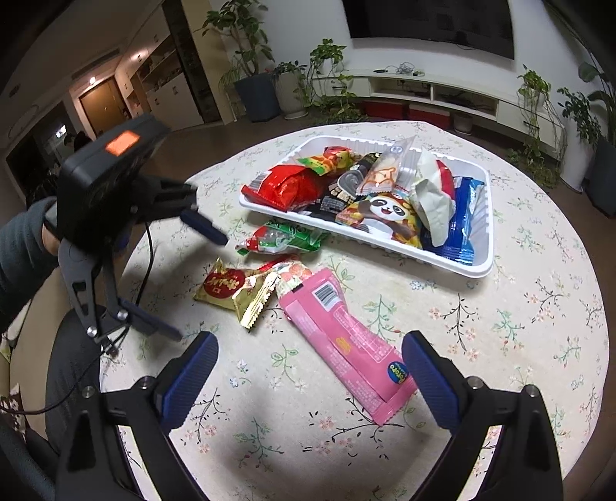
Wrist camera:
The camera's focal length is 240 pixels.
Question: The point at 347,138 from the white tray at 482,246, distance (mm)?
Answer: 252 mm.

Question: How far away from the viewer does the low TV shelf at 442,92 sit (mm)?
Answer: 1250 mm.

Question: What's the camera's distance to the point at 288,116 (mm)?
Answer: 1973 mm.

Question: What's the camera depth reading for the point at 308,131 (mm)?
Answer: 436 mm.

